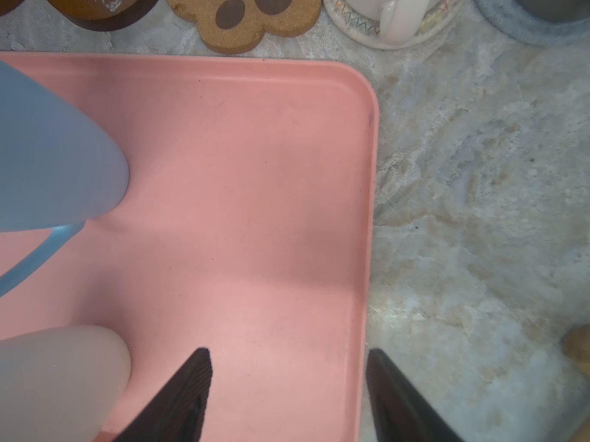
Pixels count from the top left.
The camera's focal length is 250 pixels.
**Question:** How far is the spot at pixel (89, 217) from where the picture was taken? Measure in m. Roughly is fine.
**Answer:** 0.17

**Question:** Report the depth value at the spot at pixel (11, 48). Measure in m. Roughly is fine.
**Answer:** 0.21

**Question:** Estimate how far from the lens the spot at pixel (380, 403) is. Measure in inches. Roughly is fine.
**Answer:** 3

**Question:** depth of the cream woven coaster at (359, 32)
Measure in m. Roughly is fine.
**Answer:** 0.18

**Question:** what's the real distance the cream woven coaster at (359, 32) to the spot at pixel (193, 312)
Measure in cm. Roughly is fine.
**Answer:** 23

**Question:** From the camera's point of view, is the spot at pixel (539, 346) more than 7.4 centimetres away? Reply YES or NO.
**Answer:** YES.

